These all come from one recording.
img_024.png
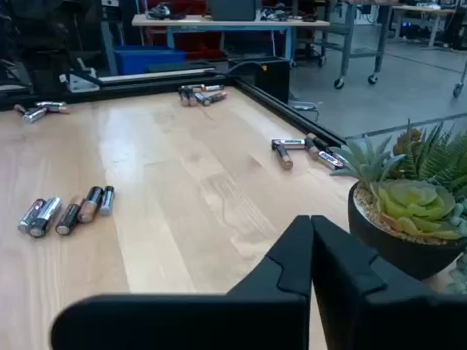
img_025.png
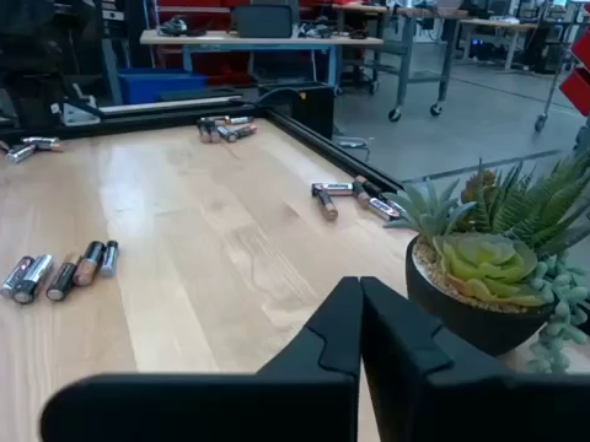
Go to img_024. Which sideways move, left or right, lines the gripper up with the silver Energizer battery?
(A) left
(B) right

(A) left

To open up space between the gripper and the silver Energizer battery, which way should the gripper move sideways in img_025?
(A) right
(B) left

(A) right

